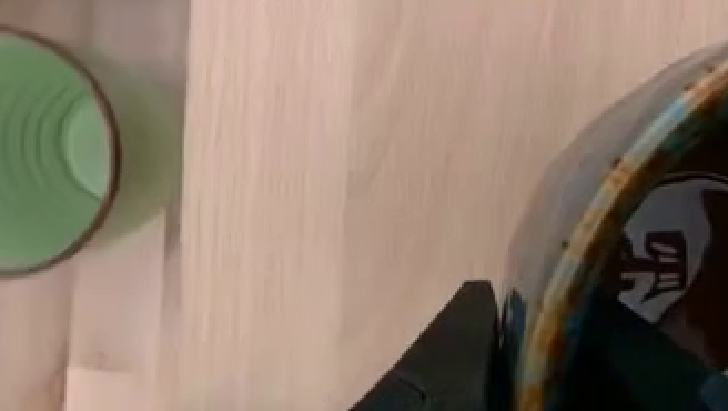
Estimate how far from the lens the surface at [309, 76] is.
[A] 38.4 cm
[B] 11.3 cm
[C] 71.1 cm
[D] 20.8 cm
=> D
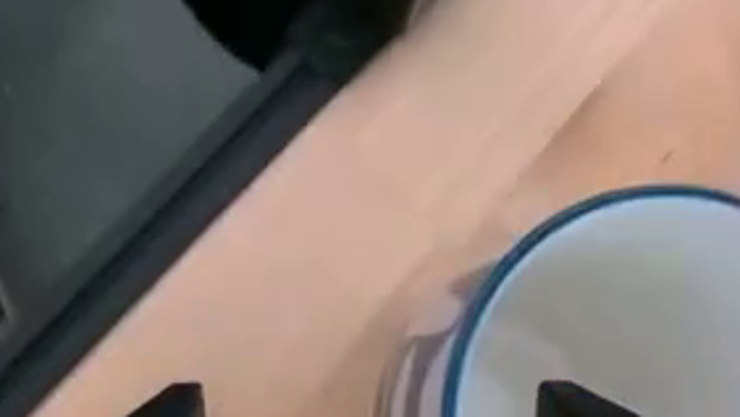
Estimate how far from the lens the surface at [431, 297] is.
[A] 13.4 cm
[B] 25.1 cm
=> B
